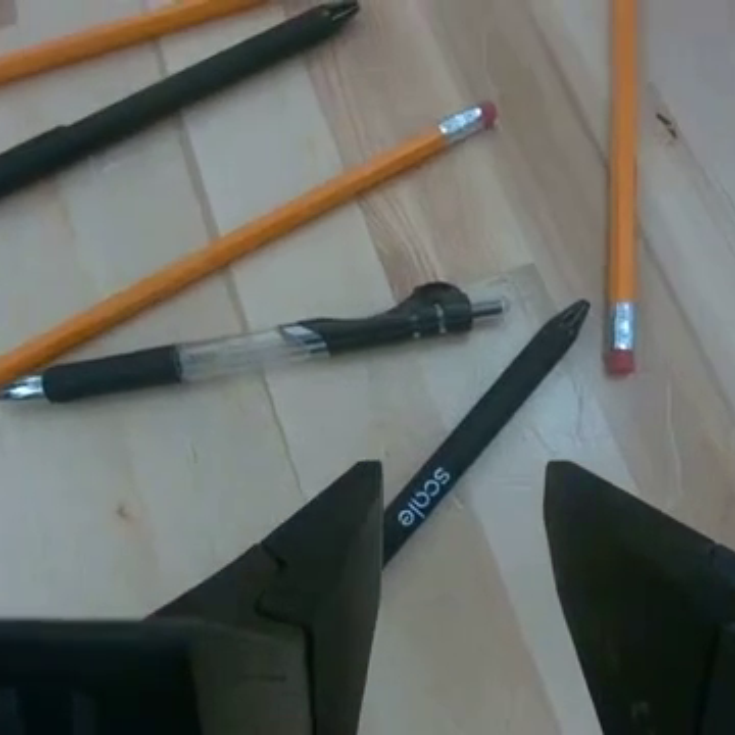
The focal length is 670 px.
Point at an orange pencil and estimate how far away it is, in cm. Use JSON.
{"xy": [243, 241], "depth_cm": 19.8}
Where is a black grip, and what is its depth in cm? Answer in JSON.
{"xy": [148, 368], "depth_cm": 18.4}
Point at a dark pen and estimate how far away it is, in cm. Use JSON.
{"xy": [437, 313], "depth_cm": 18.7}
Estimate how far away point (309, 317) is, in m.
0.20
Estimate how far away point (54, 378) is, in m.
0.18
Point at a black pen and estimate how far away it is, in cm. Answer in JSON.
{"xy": [66, 143], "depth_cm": 20.5}
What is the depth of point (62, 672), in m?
0.04
